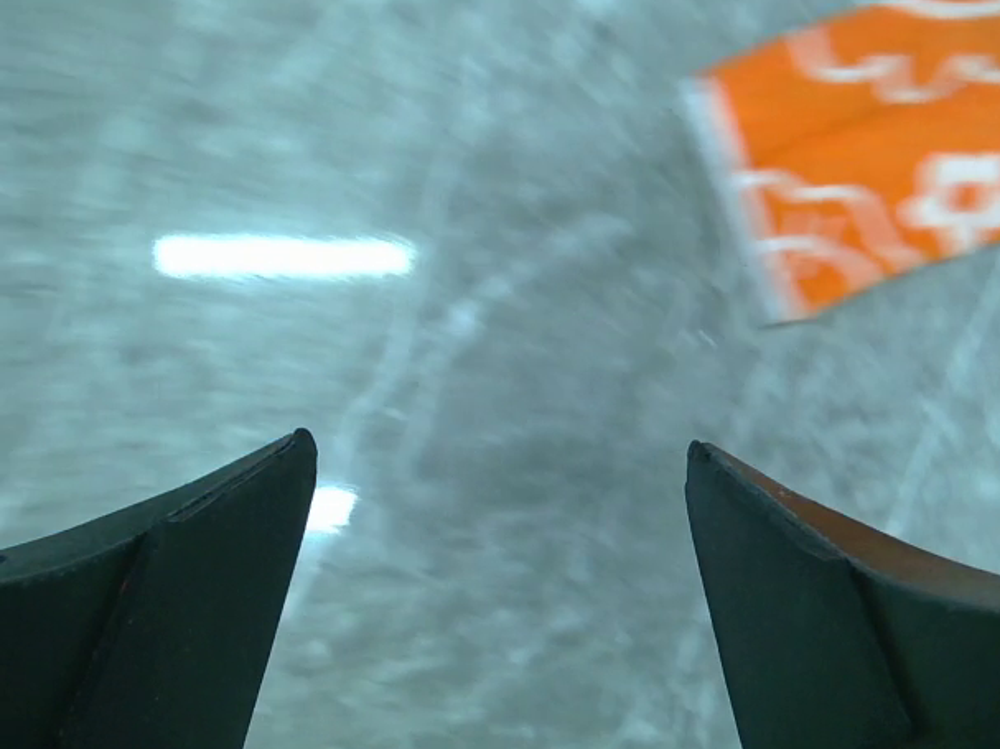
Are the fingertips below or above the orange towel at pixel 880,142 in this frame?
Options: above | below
below
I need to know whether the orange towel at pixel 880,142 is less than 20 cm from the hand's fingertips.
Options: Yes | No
No
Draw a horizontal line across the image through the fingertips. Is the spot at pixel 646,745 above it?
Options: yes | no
no
